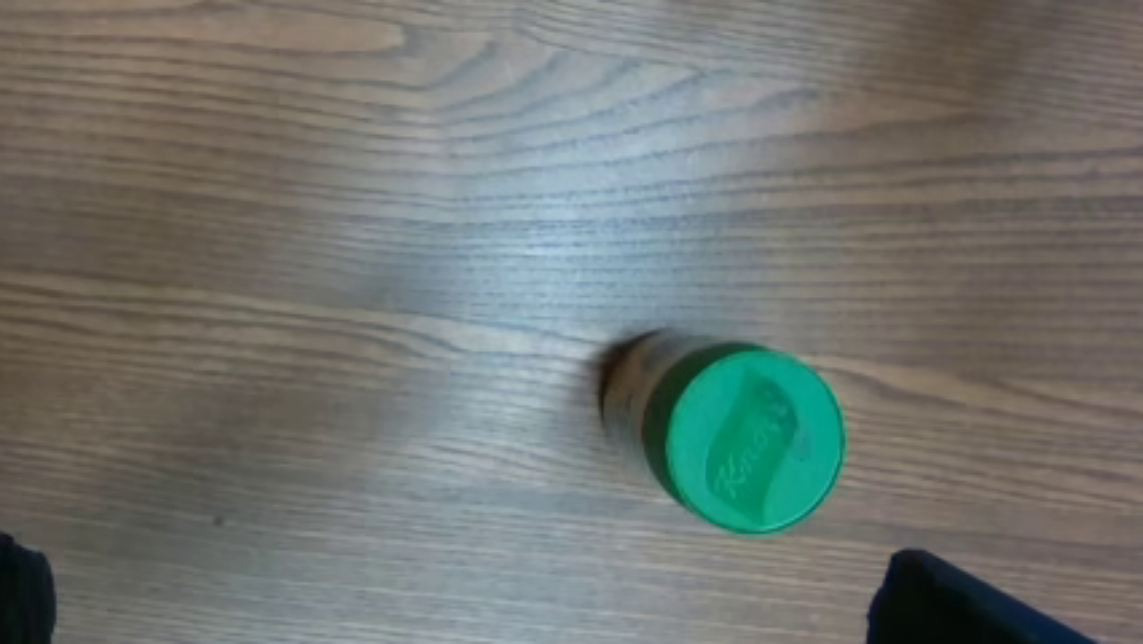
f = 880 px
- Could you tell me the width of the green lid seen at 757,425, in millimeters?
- 63 millimeters.
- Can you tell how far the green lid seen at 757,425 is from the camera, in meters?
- 0.302 meters.
